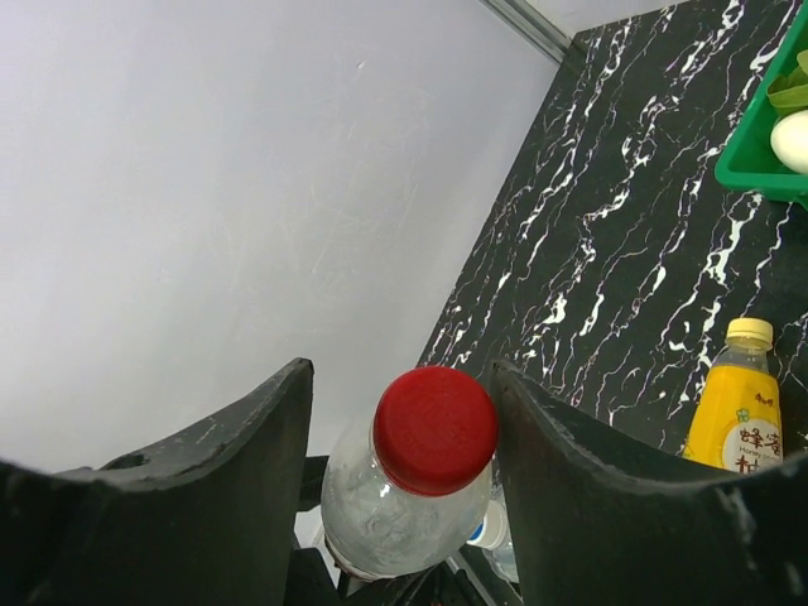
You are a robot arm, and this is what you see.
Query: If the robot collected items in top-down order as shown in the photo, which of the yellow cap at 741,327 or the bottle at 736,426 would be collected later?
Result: the bottle
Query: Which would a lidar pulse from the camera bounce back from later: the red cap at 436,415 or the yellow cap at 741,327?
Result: the yellow cap
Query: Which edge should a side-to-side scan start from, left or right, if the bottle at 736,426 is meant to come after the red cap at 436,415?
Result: left
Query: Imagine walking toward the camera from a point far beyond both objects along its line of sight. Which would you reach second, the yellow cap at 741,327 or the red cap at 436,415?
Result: the red cap
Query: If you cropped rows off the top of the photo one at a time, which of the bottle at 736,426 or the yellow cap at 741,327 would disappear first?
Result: the yellow cap
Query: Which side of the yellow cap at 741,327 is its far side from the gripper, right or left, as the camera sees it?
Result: right
